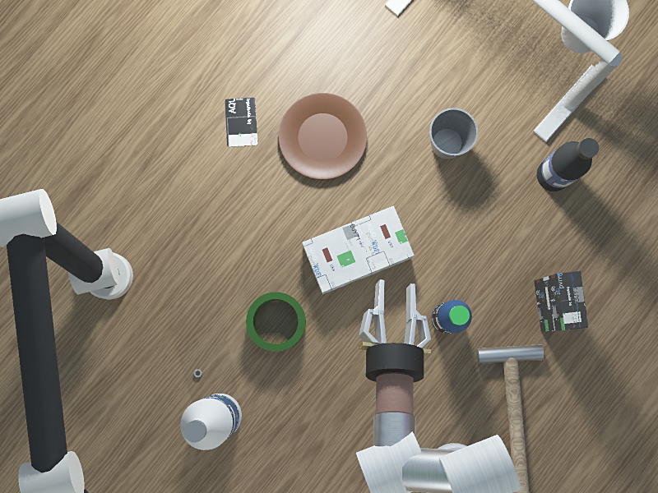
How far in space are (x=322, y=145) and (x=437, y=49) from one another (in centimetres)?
27.0

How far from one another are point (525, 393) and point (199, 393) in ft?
1.838

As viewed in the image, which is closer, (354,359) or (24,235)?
(24,235)

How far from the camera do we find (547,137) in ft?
5.466

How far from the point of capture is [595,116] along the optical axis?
1682 millimetres

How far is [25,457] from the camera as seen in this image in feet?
5.322

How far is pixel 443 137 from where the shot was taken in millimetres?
1674

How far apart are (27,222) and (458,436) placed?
823mm

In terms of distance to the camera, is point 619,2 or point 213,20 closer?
point 619,2

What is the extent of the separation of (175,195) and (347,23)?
43.4 centimetres

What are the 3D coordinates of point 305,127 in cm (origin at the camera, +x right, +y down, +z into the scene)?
(-4.1, -21.0, 167.7)

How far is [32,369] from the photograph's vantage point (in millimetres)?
1213

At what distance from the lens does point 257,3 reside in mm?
1704

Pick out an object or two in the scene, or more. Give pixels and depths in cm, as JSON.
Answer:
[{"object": "hammer", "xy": [514, 398], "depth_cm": 160.6}, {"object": "bottle", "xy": [210, 421], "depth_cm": 139.7}]

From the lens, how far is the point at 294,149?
5.466 ft

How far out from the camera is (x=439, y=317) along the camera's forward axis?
1526 millimetres

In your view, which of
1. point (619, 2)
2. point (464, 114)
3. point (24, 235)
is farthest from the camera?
point (464, 114)

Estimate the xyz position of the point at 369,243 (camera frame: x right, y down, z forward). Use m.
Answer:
(0.069, -0.005, 1.599)
